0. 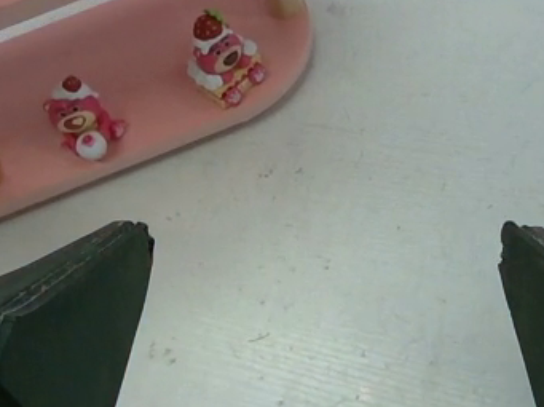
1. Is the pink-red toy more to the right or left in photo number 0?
left
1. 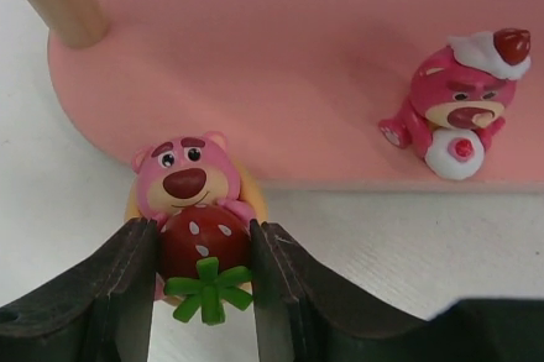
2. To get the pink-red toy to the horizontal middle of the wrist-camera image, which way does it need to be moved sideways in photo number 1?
left
